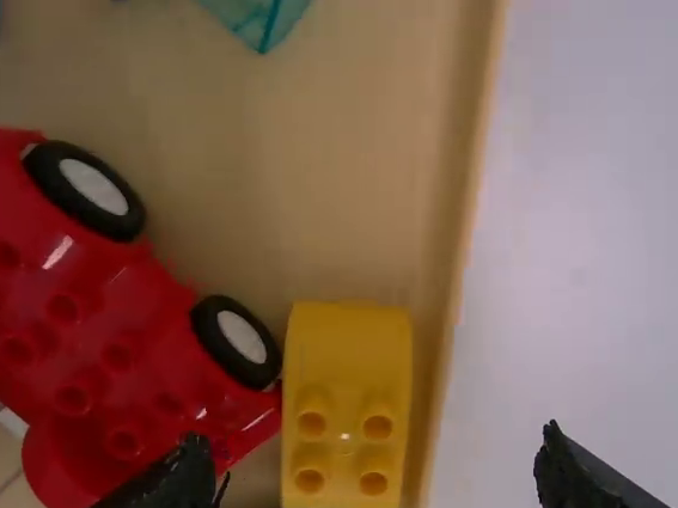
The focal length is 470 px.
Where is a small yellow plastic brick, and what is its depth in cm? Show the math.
Location: (347, 352)
Endpoints: (284, 406), (409, 409)
Size in the image = √((409 − 284)² + (409 − 406)²) = 125 px
Physical size ≈ 3.1 cm
Distance from the camera = focal length × physical size / size in the image = 470 × 3.1 / 125 = 11.7 cm
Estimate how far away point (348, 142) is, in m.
0.119
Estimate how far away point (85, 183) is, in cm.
10.5
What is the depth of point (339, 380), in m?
0.114
